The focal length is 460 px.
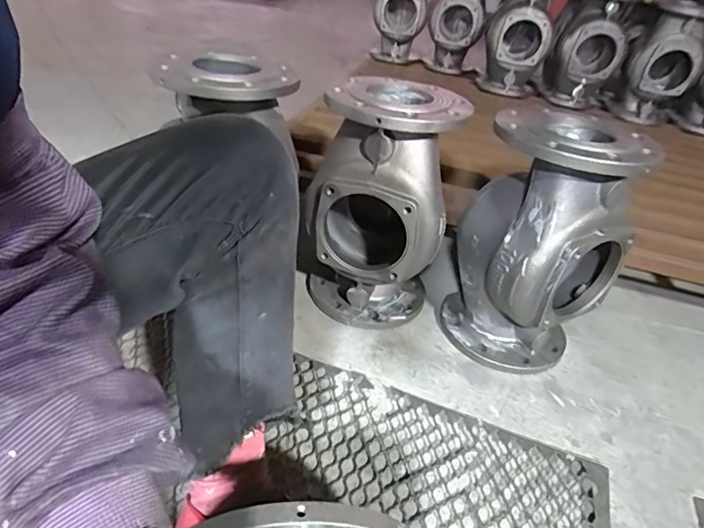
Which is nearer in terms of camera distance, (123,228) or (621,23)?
(123,228)

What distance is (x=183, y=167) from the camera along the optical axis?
0.339 meters

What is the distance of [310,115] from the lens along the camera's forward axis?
1221mm

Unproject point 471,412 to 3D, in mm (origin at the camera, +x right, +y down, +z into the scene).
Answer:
(174, 216, 672)

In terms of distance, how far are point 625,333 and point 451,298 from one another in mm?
330

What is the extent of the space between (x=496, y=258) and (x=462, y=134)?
591mm

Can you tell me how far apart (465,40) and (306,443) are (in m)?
2.120

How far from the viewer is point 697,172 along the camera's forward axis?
1.164 metres

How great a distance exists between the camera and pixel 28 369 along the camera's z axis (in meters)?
0.222

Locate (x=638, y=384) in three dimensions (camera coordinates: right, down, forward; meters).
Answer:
(0.468, 0.196, 0.756)

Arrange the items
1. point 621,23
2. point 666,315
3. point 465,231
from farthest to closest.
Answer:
1. point 621,23
2. point 666,315
3. point 465,231

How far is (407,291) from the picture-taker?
880mm

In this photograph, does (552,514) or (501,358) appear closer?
(552,514)

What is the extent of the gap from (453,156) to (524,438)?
68.3 centimetres

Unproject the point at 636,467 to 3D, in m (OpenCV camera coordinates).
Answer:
(0.387, 0.277, 0.629)

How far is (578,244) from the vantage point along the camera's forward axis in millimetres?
604

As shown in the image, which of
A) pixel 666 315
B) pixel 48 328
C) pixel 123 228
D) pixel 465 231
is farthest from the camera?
pixel 666 315

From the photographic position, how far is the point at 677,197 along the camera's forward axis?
3.557 ft

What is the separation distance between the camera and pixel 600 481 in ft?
1.924

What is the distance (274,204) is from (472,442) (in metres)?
0.453

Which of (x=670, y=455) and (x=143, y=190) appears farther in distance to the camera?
(x=670, y=455)

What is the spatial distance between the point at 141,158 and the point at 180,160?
0.028 metres

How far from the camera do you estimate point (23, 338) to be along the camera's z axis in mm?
226
